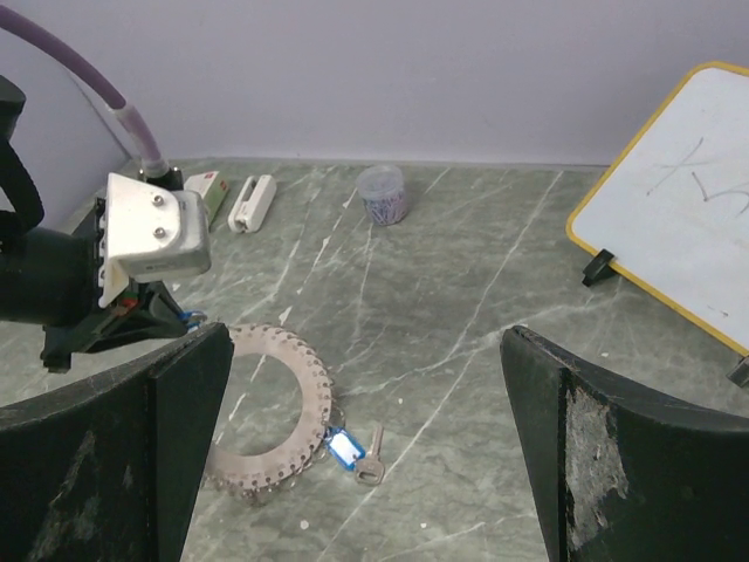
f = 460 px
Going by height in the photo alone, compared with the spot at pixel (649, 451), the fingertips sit higher.
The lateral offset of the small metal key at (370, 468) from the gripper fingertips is 0.008m left.
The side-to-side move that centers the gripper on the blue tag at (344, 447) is 0.031m left.
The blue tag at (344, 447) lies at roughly 0.407m from the camera.
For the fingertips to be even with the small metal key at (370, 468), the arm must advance 0.041m.
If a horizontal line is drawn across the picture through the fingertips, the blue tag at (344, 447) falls below it.
